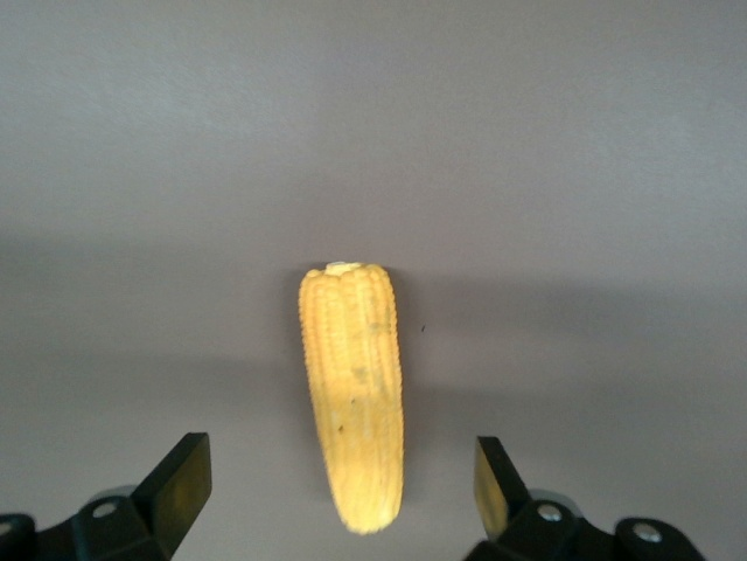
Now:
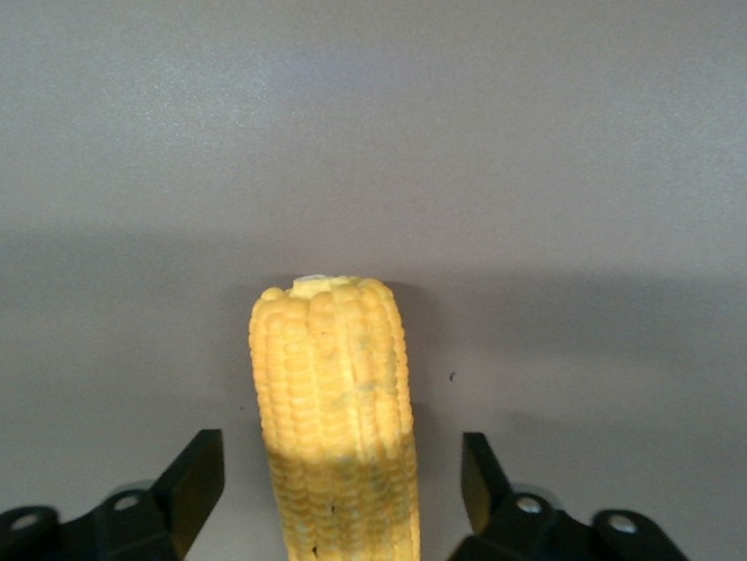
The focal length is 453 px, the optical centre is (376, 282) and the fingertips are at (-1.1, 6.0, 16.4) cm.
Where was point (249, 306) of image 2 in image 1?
[292, 282]
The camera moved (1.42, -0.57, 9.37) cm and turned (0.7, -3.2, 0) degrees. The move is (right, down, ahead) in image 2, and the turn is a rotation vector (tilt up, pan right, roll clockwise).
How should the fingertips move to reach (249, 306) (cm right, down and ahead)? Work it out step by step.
In image 1: (292, 282)
Lens distortion: small
Corrected for the turn = (292, 282) rotated by (-0.7, 3.2, 0) degrees = (318, 288)
Shift in x = 318 − 249 = 69 px
Pixels from centre = 318 − 376 = -58 px
Depth = (focal length × move right − pixels from centre × move ahead) ÷ shift = (453 × 1.42 − (-58) × 9.37) ÷ 69 = (643.26 − (-543.46)) ÷ 69 = 1186.72 ÷ 69 = 17.2 cm
Right of the camera = (x − centre x) × depth ÷ focal length = (249 − 376) × 17.2 ÷ 453 = -4.8 cm
Down from the camera = (y − centre y) × depth ÷ focal length = (306 − 282) × 17.2 ÷ 453 = 0.9 cm
From the fingertips = (right, down, depth) − fingertips = (-4.8, 0.9, 17.2) − (-1.1, 6.0, 16.4) = (-3.7, -5.1, 0.8) cm
Between the fingers? no
